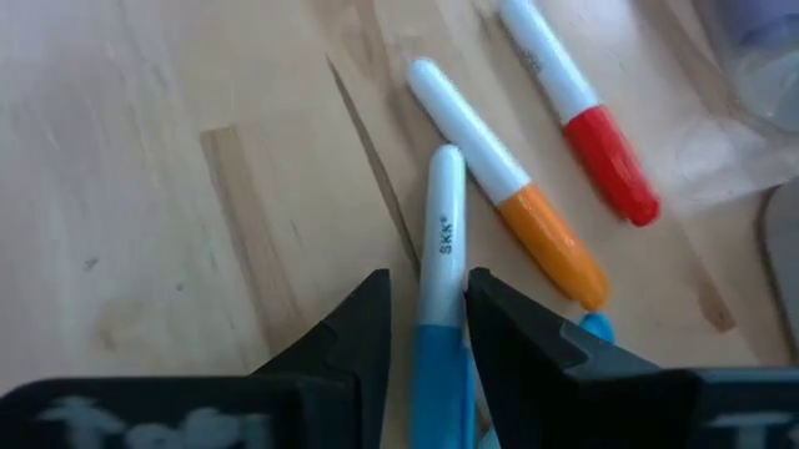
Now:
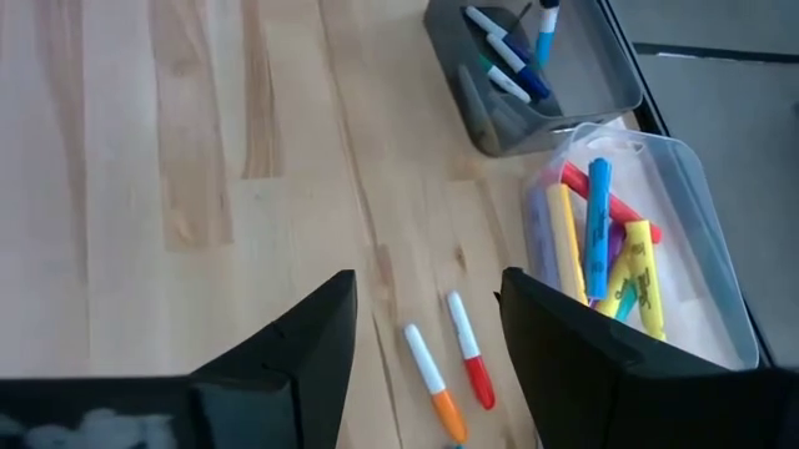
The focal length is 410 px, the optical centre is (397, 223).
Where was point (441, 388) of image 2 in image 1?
[518, 185]
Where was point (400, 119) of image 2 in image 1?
out of view
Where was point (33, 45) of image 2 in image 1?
out of view
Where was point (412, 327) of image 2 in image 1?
[425, 66]
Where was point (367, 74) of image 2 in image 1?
out of view
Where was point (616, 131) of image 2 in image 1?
out of view
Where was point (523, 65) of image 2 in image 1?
out of view
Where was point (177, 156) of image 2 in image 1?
out of view
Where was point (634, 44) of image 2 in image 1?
out of view
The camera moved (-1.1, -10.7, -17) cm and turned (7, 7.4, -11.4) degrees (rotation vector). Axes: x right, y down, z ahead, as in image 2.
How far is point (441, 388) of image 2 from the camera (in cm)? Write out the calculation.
Match in image 1: (518, 185)
Lens distortion: small
With the camera's turn undone = (518, 185) rotated by (-7, -7.4, 11.4) degrees = (462, 254)
Disparity in y = 254 - 388 = -134 px
Pixels from centre = 254 - 223 = 31 px
Depth = (focal length * move down - pixels from centre * move ahead) / disparity = (410 * (-10.7) - 31 * (-17)) / (-134) = (-4387 - (-527)) / (-134) = -3860 / (-134) = 28.8 cm
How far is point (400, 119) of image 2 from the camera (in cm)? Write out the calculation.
Match in image 1: out of view, so can't triangulate
Estimated depth ≈ 36.4 cm
